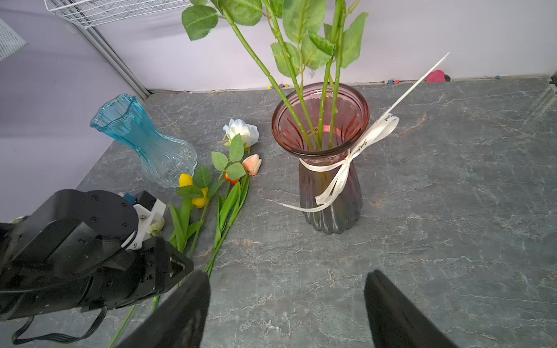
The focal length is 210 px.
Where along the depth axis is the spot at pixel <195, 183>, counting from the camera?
about 46.1 centimeters
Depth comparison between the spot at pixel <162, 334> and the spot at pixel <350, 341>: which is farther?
the spot at pixel <350, 341>
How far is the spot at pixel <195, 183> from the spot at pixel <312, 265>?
about 28.6 centimeters
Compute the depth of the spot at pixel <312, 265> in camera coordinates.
about 34.6 centimeters
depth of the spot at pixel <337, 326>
about 29.8 centimeters
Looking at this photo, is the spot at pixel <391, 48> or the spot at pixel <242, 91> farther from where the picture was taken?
the spot at pixel <242, 91>
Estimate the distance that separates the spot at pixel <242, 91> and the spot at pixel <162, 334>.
about 64.7 centimeters
